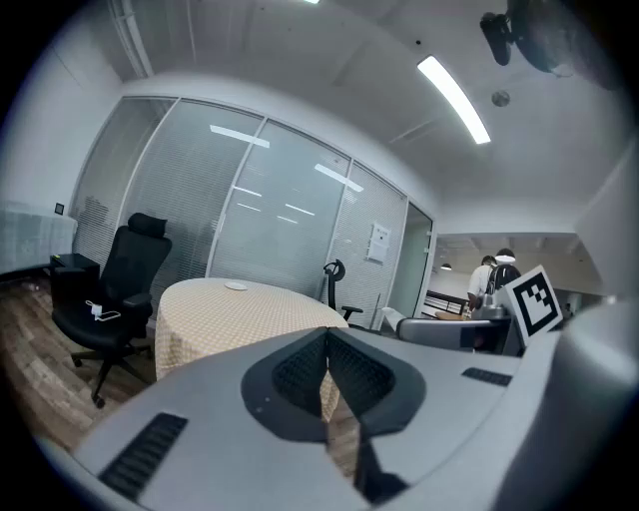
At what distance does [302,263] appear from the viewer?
4.803 ft

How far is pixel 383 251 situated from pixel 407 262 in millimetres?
713

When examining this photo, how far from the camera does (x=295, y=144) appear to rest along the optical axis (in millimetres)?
1349

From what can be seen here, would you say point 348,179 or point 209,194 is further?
point 348,179

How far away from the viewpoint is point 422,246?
236.4cm

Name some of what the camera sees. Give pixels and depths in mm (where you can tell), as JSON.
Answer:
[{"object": "plate", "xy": [235, 287], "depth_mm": 874}, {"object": "person", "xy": [496, 279]}]

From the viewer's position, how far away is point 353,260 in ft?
5.572

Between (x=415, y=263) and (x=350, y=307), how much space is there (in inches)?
61.64

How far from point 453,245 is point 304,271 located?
5429mm

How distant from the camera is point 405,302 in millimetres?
2277

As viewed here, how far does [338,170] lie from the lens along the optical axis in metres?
1.562

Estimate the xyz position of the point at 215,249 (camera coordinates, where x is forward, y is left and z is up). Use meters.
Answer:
(1.143, 0.904, 0.048)

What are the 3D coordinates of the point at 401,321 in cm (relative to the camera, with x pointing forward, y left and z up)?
(14.2, -8.7, -7.2)

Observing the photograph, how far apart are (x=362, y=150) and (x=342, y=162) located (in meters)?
0.410

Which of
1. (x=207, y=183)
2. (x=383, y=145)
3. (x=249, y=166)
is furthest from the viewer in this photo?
(x=383, y=145)

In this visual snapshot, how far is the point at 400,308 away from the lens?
2.244 meters

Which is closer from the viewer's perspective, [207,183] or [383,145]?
[207,183]

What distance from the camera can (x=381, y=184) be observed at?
1830mm
